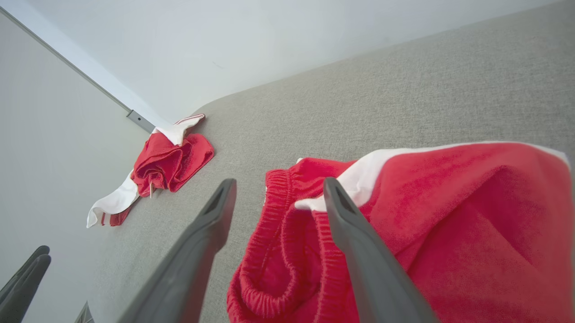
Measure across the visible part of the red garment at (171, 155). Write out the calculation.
Physical span ≈ 14.6 cm
Endpoints: (138, 186), (195, 133)
Apparent span = sqrt((195 - 138)^2 + (186 - 133)^2) = 78 px
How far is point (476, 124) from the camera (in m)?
0.15
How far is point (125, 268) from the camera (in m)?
0.32
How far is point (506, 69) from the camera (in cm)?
16.8
